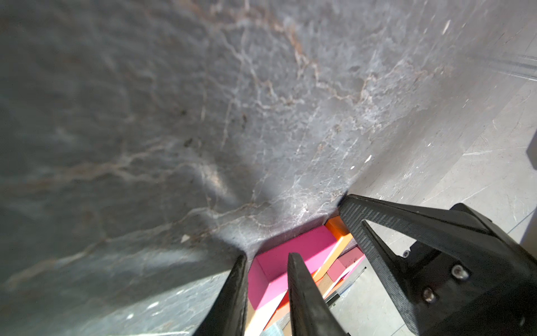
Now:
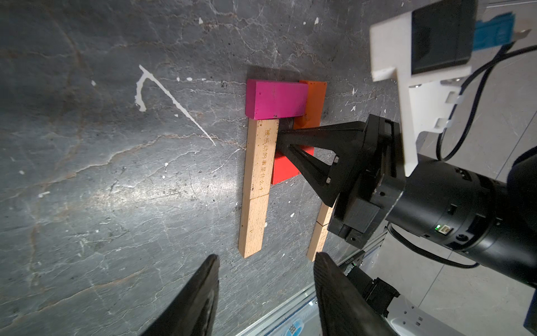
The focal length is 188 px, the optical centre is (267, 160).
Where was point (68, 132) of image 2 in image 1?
out of view
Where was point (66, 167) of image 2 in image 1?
out of view
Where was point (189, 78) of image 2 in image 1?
[152, 304]
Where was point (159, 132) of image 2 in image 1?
out of view
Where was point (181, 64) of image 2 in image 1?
[139, 298]
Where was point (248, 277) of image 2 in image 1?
out of view
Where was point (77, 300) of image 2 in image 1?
out of view
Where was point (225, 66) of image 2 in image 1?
[221, 261]
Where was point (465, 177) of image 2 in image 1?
moved
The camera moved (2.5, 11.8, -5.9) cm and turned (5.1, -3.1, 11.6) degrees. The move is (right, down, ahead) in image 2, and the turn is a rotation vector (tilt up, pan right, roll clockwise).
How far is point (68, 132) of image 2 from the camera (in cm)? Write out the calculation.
Match in image 1: out of view, so can't triangulate
Estimated depth ≈ 10.2 cm
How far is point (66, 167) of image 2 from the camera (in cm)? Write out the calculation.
Match in image 1: out of view, so can't triangulate
Estimated depth ≈ 10.7 cm
